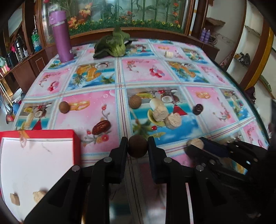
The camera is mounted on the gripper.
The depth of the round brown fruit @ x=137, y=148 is 10.7 cm.
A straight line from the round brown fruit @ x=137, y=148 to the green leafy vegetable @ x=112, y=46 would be 30.8 cm long.
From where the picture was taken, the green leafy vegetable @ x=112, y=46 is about 27.7 cm away.
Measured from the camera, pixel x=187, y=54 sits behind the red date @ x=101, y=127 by 24.5 cm.
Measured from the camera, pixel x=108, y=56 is 31.3 cm away.
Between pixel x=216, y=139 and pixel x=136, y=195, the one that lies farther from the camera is pixel x=216, y=139.
